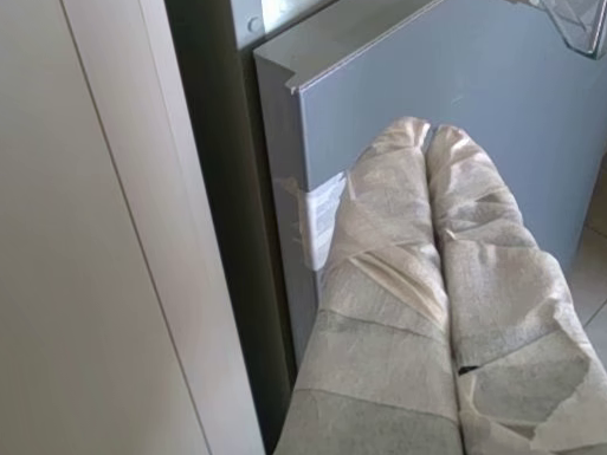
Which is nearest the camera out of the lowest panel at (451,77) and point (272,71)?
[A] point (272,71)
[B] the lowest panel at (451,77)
A
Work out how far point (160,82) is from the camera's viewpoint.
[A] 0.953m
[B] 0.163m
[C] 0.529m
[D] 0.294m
C
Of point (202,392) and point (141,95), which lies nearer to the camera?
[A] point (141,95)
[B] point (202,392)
A
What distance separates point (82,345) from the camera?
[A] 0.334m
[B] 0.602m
B
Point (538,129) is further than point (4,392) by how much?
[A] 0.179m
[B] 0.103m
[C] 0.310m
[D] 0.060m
C
